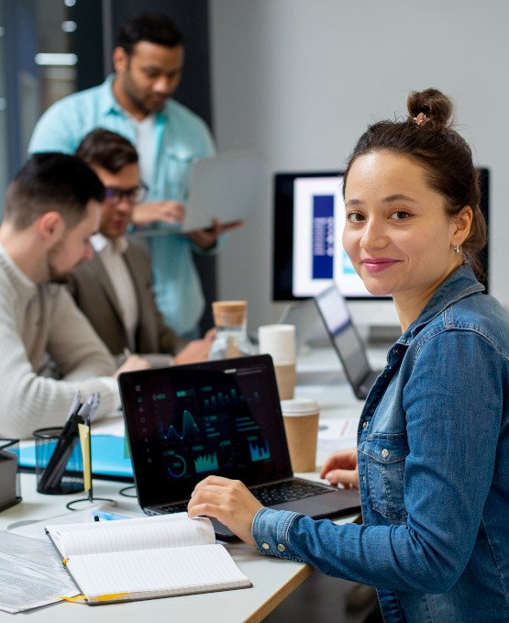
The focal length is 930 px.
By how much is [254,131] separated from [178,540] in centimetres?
311

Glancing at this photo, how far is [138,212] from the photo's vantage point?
129 inches

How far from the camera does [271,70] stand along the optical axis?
408cm

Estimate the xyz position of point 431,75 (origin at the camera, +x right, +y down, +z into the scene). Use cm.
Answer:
(74, -99, 389)

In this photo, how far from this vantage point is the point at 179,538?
126cm

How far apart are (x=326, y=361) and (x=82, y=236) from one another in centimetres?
96

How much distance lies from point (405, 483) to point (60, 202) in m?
1.51

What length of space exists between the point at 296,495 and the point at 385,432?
361mm

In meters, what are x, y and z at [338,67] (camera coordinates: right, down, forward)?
(0.36, -1.05, 3.98)

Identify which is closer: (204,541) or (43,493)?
(204,541)

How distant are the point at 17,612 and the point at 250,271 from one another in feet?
10.6

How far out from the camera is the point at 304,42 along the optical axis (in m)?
4.03

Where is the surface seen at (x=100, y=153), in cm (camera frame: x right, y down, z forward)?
(-50, -51, 299)

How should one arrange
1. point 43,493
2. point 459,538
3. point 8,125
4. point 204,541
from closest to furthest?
1. point 459,538
2. point 204,541
3. point 43,493
4. point 8,125

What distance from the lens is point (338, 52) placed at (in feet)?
13.0

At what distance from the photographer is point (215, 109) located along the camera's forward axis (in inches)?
166

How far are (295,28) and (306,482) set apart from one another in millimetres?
2894

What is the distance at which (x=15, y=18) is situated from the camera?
12.2ft

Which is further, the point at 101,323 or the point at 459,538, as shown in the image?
the point at 101,323

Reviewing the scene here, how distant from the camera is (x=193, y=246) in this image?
11.8ft

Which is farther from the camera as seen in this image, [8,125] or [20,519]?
[8,125]

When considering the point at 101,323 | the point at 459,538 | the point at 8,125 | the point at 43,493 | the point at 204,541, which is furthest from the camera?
the point at 8,125

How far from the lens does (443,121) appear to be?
4.15 ft
